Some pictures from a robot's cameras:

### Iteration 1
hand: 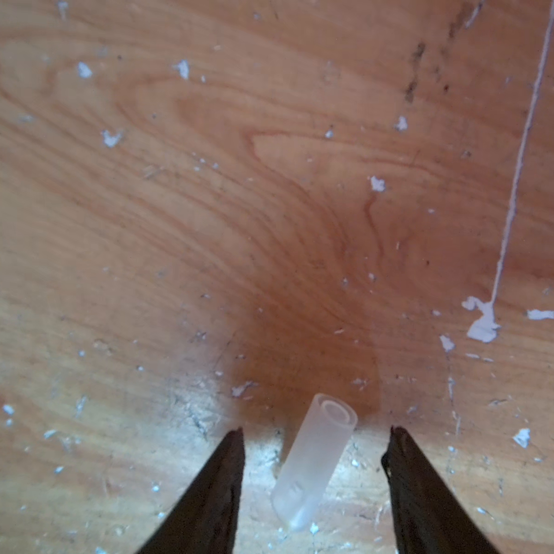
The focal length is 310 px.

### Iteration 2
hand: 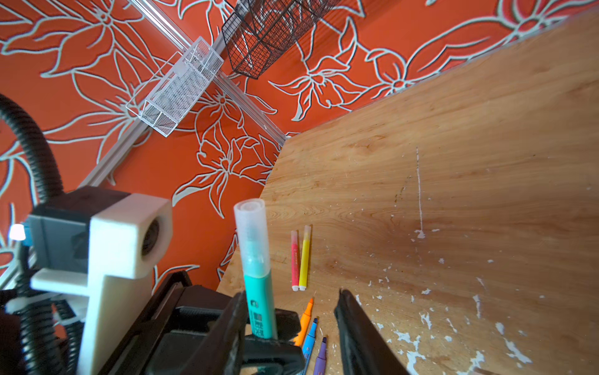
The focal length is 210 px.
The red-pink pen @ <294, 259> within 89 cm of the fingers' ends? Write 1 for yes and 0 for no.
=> 1

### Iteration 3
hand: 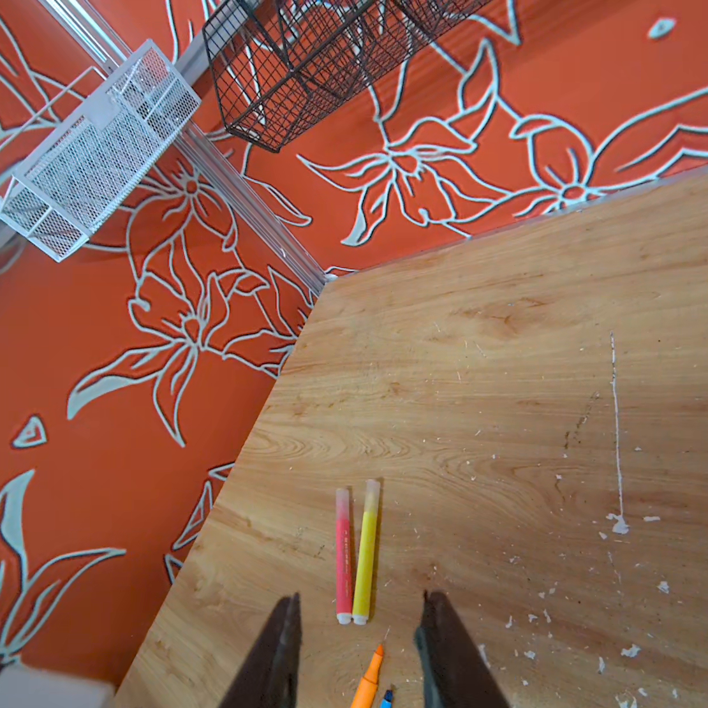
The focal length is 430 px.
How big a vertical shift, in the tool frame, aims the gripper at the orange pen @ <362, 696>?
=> Down 29.9 cm

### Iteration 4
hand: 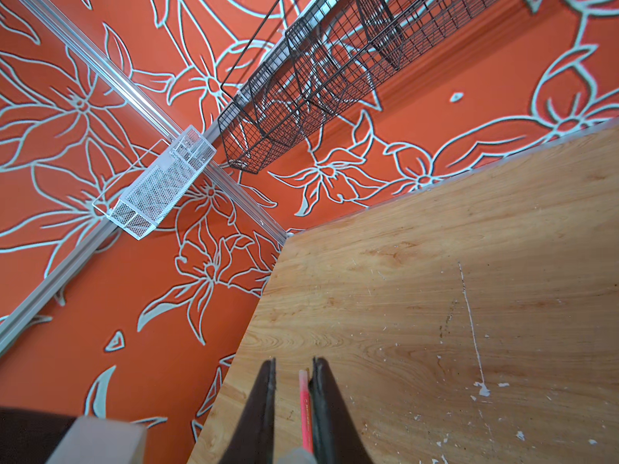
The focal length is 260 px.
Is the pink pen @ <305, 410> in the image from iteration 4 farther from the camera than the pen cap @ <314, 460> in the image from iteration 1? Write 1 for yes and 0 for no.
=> 0
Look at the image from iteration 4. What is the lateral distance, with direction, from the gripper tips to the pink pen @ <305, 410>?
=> Right 0.4 cm
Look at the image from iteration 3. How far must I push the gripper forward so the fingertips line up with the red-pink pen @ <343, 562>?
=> 25.2 cm
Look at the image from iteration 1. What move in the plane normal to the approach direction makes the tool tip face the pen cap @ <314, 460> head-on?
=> Right 0.0 cm, down 1.6 cm
